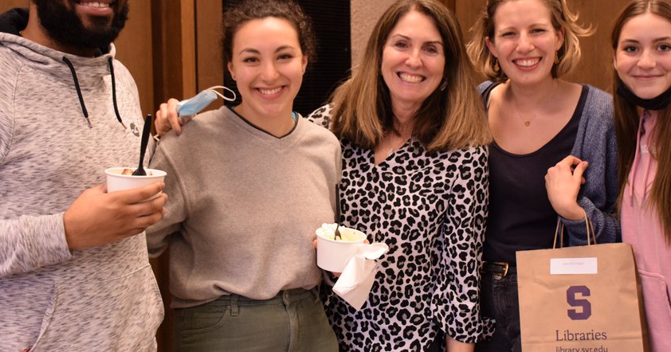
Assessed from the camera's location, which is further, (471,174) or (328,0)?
(328,0)

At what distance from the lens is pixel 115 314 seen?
1383 mm

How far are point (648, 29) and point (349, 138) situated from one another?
33.1 inches

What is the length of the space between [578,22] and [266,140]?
1.99m

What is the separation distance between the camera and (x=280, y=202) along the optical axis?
65.0 inches

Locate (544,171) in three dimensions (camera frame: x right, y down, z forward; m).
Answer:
(0.60, -0.01, 1.90)

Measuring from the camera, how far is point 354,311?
187 centimetres

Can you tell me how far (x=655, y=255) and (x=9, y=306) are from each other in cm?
145

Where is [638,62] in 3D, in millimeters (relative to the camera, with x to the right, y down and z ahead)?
(750, -281, 1609)

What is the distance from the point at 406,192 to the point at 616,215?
57 cm

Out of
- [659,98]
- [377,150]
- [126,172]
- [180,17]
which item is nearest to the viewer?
[126,172]

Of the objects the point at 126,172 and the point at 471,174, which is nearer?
the point at 126,172

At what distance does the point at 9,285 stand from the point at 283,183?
646 millimetres

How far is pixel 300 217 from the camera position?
5.45ft

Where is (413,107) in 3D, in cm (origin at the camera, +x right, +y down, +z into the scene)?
(23, -20, 194)

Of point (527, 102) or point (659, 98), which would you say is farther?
point (527, 102)

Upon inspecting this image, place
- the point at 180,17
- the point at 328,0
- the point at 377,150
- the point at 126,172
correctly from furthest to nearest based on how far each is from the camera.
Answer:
the point at 328,0
the point at 180,17
the point at 377,150
the point at 126,172

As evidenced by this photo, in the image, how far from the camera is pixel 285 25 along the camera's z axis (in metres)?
1.67

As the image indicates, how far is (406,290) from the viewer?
183 cm

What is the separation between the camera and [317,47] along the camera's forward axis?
2.92 meters

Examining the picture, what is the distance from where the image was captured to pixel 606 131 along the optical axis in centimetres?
184

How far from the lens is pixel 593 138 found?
1841mm

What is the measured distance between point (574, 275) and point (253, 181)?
85 cm
